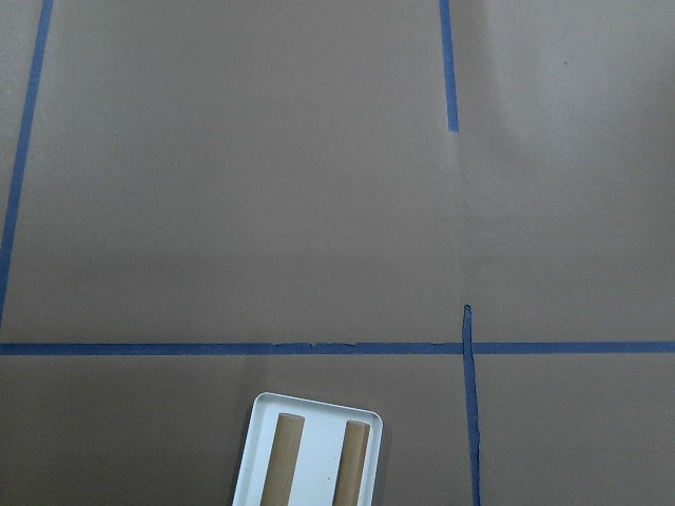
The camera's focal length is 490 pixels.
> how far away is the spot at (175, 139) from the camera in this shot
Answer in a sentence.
The spot at (175, 139) lies at roughly 46.1 cm from the camera.
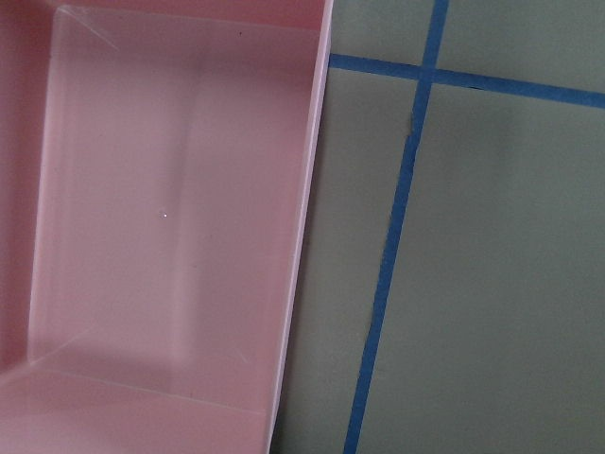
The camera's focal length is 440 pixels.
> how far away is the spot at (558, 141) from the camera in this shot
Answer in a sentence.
The spot at (558, 141) lies at roughly 31.7 cm from the camera.
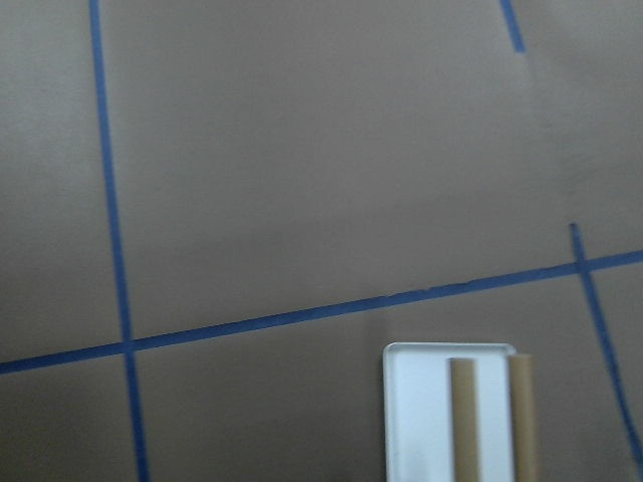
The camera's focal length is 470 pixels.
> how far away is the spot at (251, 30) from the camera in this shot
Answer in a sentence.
The spot at (251, 30) lies at roughly 46.3 cm from the camera.
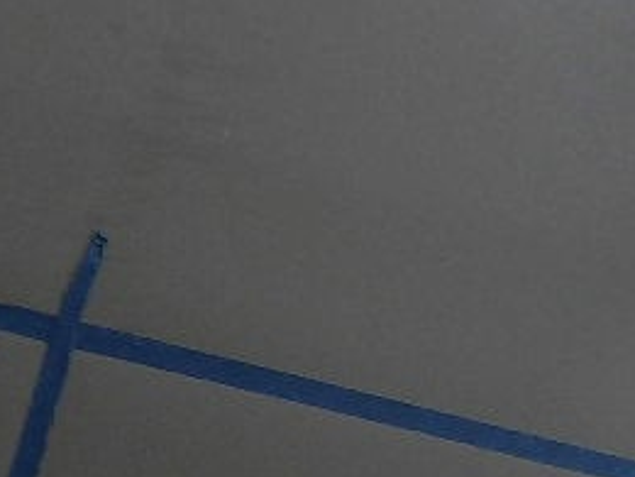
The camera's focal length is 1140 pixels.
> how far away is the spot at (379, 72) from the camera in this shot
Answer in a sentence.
The spot at (379, 72) lies at roughly 46.9 cm from the camera.
